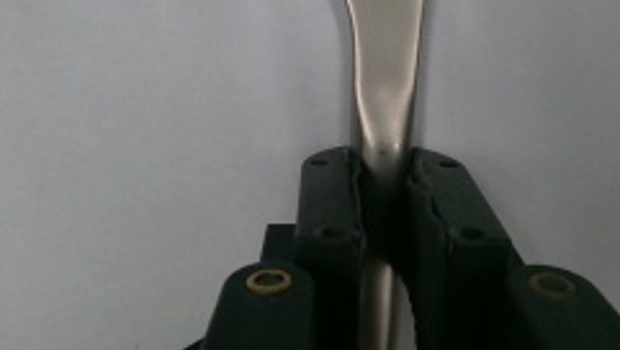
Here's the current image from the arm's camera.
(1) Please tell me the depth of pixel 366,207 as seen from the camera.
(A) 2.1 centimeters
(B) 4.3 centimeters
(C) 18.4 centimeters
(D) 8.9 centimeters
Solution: D
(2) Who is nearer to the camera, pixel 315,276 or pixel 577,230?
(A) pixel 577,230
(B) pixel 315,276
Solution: B
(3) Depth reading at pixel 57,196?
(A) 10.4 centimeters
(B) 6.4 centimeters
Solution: A
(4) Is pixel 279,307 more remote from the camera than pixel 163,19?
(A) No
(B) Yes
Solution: A
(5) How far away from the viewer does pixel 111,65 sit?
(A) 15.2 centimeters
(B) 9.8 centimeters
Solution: B
